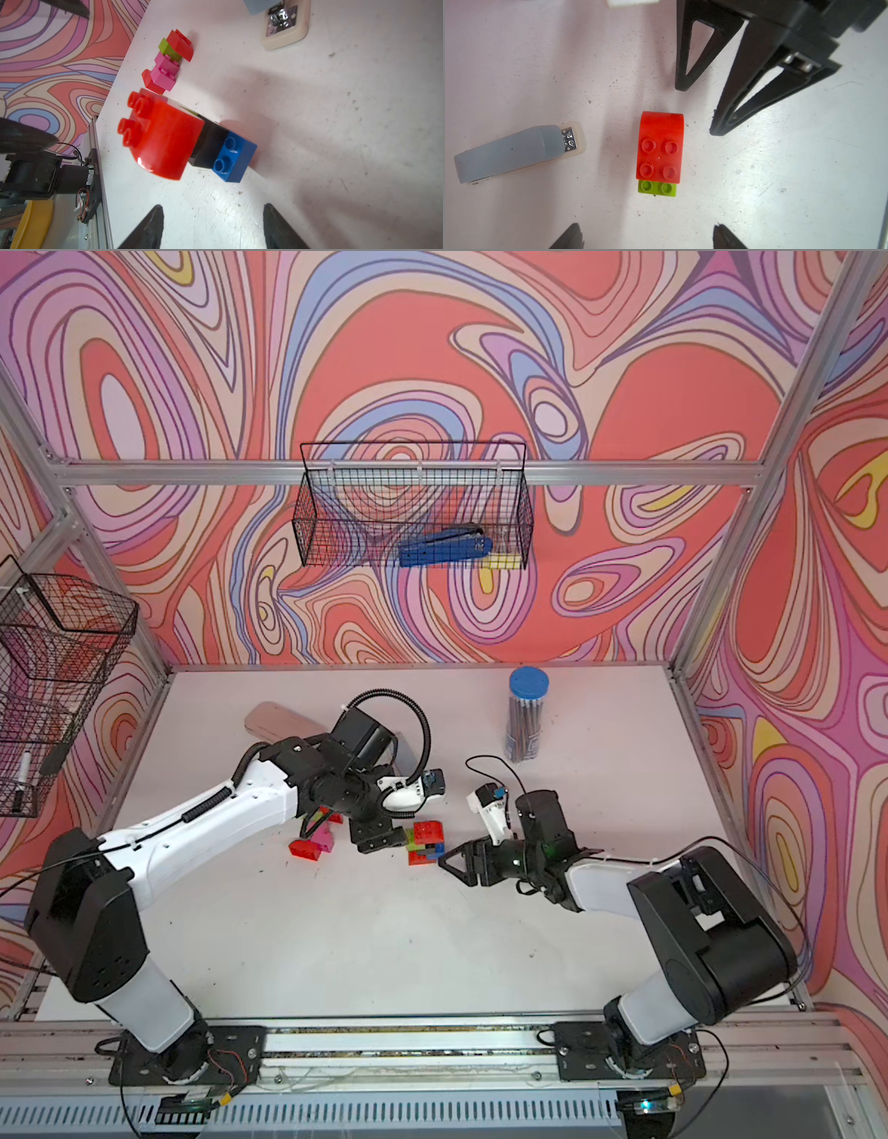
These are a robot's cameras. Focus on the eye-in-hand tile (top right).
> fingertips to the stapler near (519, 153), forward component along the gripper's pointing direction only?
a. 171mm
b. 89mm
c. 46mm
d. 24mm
b.
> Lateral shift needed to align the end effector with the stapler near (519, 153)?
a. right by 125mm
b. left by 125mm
b.
